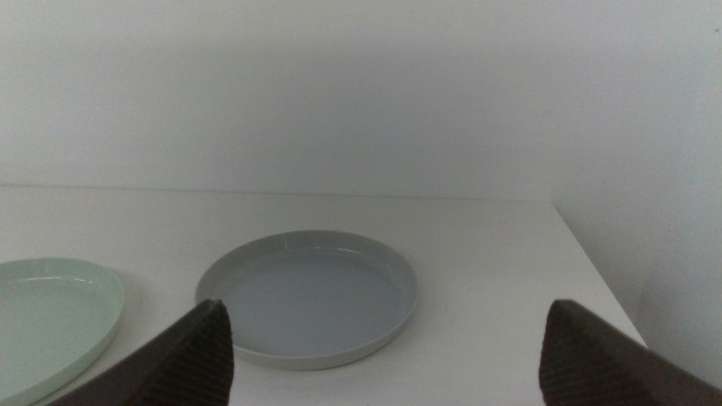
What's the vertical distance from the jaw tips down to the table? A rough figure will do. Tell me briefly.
The fingertips are 18 centimeters off the table.

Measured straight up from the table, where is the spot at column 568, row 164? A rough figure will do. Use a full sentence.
Measured up from the table, the spot at column 568, row 164 is at 5 centimeters.

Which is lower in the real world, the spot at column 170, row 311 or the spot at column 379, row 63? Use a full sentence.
The one that's lower is the spot at column 170, row 311.

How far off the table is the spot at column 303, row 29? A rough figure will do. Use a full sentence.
Measured up from the table, the spot at column 303, row 29 is at 20 centimeters.

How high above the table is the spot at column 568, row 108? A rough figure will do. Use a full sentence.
Relative to the table, the height of the spot at column 568, row 108 is 12 centimeters.

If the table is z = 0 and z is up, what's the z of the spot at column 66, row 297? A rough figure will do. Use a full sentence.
The spot at column 66, row 297 is 0 centimeters above the table.

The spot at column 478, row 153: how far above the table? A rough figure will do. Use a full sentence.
The spot at column 478, row 153 is 6 centimeters above the table.

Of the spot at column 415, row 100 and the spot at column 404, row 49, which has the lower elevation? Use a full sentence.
Of the spot at column 415, row 100 and the spot at column 404, row 49, the spot at column 415, row 100 is lower.

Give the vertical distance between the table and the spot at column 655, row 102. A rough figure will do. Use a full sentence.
The spot at column 655, row 102 is 13 centimeters above the table.

